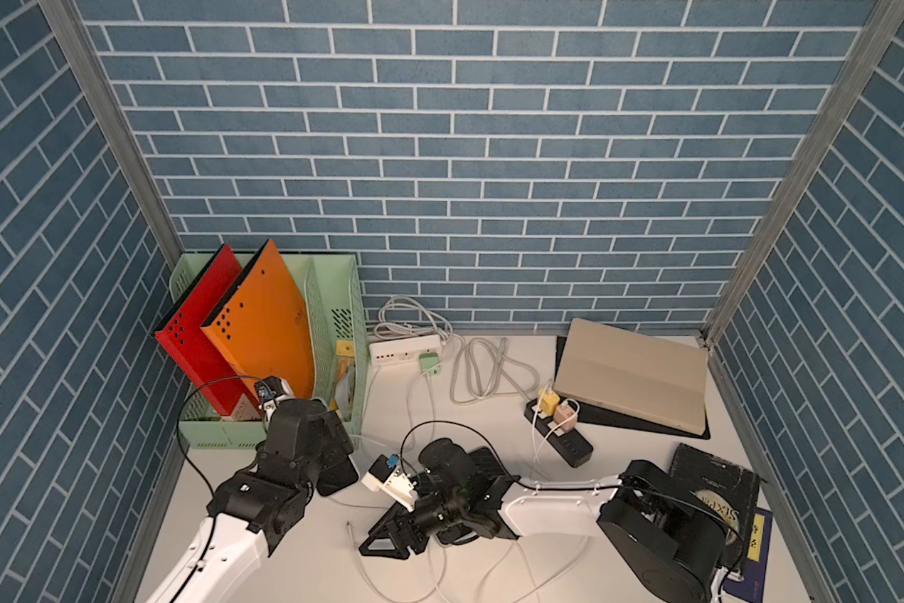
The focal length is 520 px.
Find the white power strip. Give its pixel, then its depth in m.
(400, 352), 1.149 m
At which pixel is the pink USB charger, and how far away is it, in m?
(565, 415), 1.000 m
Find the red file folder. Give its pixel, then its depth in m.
(182, 337), 0.843 m
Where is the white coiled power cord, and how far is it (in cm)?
(478, 365), 117.9 cm
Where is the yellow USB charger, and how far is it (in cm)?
(548, 401), 102.4 cm
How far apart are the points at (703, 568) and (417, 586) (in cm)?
48.1
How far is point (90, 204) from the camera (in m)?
0.841
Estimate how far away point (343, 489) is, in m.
0.807
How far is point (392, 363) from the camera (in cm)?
115.8
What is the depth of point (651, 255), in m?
1.104
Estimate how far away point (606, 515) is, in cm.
53.1
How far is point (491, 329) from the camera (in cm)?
126.6
